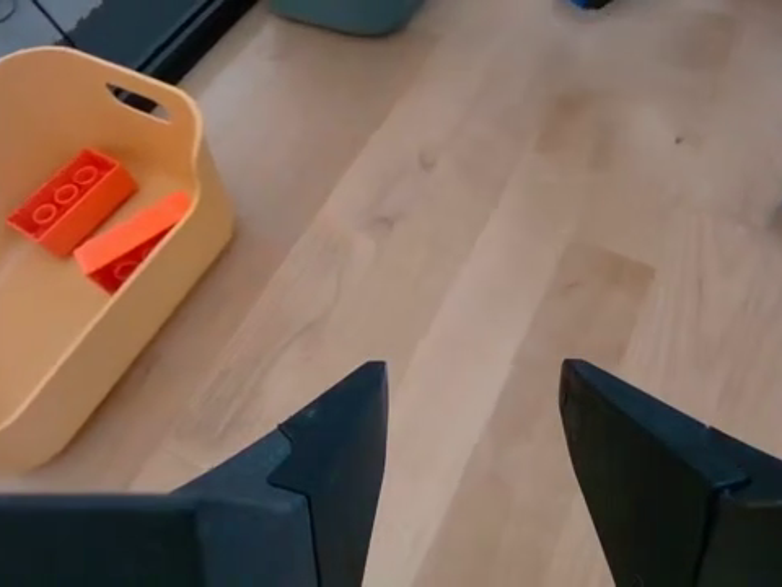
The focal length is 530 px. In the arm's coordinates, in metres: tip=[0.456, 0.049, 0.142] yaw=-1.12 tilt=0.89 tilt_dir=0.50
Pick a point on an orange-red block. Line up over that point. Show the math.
Orange-red block: pixel (90, 186)
Going straight down, the gripper lands at: (469, 505)
Error right in the image ≈ -0.215 m
Error up in the image ≈ 0.172 m
Image right, in the arm's axes = (cos(yaw), sin(yaw)) = (cos(-1.12), sin(-1.12)) = (0.436, -0.900)
Image up, in the arm's axes = (-sin(yaw), cos(yaw)) = (0.900, 0.436)
Move = error right × image right + error up × image up = -0.215 × (0.436, -0.900) + 0.172 × (0.900, 0.436) = (0.061, 0.268) m
Goal = tip + move = (0.456, 0.049) + (0.061, 0.268) = (0.517, 0.317) m
Length of the move = √(0.061² + 0.268²) = 0.275 m
Lined up already (within 0.02 m)? 0.275 ≥ 0.02, so no
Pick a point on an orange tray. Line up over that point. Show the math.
Orange tray: pixel (21, 343)
Going straight down, the gripper lands at: (469, 505)
Error right in the image ≈ -0.241 m
Error up in the image ≈ 0.085 m
Image right, in the arm's axes = (cos(yaw), sin(yaw)) = (cos(-1.12), sin(-1.12)) = (0.436, -0.900)
Image up, in the arm's axes = (-sin(yaw), cos(yaw)) = (0.900, 0.436)
Move = error right × image right + error up × image up = -0.241 × (0.436, -0.900) + 0.085 × (0.900, 0.436) = (-0.029, 0.254) m
Goal = tip + move = (0.456, 0.049) + (-0.029, 0.254) = (0.427, 0.303) m
Length of the move = √((-0.029)² + 0.254²) = 0.256 m
Lined up already (within 0.02 m)? 0.256 ≥ 0.02, so no
